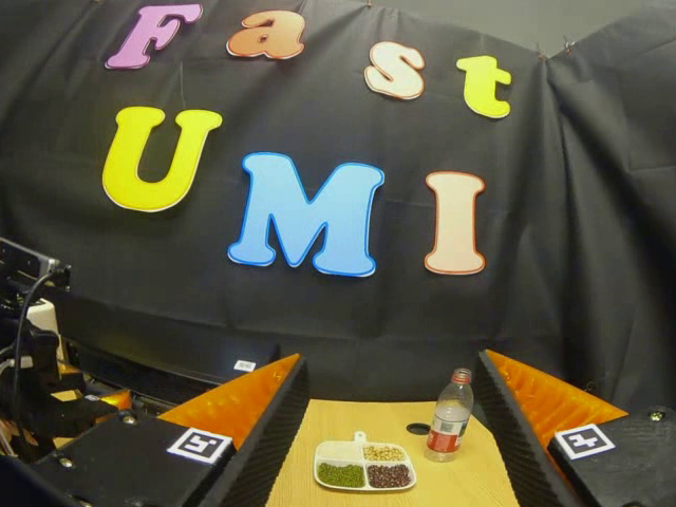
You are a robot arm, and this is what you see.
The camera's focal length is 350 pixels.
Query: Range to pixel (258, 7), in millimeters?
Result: Approx. 842 millimeters
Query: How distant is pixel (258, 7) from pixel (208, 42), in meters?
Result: Approx. 0.243 meters
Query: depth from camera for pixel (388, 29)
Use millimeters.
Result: Approx. 927 millimeters
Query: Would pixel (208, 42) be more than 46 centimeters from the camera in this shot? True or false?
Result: True
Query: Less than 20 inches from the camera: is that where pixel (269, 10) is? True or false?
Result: False
